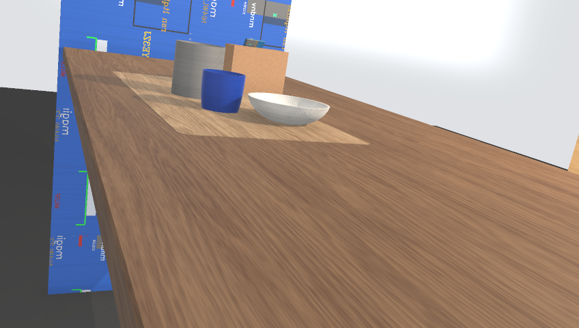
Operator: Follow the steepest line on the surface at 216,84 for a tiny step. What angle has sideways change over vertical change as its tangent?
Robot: 2 deg
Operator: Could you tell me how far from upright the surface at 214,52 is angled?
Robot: 0 deg
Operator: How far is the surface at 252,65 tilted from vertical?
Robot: 0 deg
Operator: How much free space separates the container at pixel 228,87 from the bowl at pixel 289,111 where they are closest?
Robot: 1 centimetre
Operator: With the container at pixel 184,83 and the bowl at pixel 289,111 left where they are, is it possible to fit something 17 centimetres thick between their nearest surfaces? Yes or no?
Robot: No
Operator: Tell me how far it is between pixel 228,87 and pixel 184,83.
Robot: 13 centimetres
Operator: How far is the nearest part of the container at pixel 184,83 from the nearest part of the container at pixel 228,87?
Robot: 5 centimetres
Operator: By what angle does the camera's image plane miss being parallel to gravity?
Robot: 14 deg
